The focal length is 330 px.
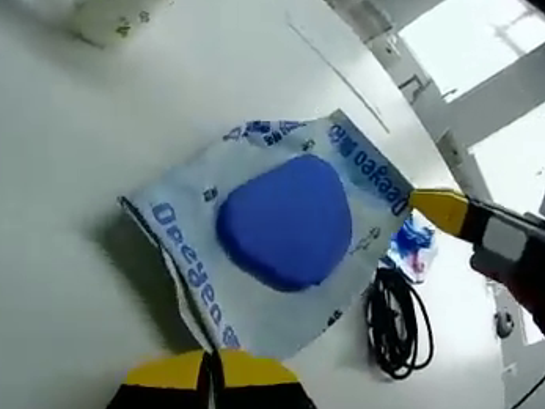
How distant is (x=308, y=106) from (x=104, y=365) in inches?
12.33

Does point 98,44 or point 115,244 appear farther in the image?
point 98,44

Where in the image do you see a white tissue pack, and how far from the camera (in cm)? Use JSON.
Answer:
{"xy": [289, 224], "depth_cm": 19.1}

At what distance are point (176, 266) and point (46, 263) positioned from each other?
54 mm

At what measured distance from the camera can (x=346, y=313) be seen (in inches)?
9.38

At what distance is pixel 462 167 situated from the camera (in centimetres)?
235.6

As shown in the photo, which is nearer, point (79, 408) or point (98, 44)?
point (79, 408)

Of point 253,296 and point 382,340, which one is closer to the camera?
point 253,296

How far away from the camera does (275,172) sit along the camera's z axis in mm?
202

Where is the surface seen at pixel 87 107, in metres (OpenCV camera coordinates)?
(-0.090, -0.049, 0.140)

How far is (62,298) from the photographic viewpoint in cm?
10.0

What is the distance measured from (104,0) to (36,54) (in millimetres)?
45

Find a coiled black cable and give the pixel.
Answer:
(391, 318)

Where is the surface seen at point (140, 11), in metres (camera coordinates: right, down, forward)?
(-0.065, -0.103, 0.144)

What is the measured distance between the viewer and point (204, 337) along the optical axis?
0.442ft

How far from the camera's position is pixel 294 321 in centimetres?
17.7

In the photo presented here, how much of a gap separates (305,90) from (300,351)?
0.280 metres

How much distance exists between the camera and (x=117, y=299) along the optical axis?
117mm

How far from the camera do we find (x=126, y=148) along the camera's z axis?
14.9cm
